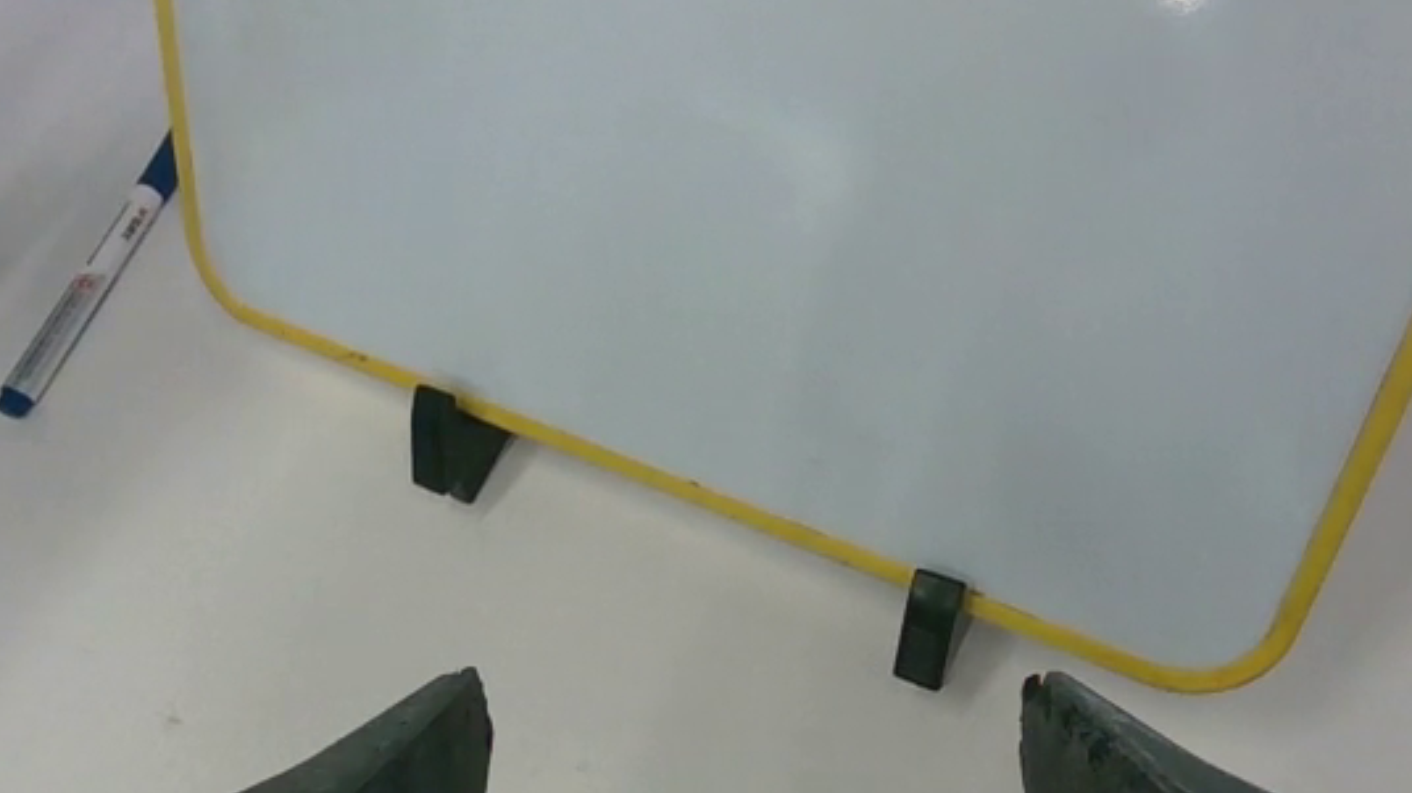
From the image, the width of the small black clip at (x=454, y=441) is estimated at 2.7cm.
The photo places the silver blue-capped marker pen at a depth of 41.3cm.
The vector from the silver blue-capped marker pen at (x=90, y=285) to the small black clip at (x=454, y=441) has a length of 18.5cm.
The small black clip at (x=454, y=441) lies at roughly 33.4cm from the camera.
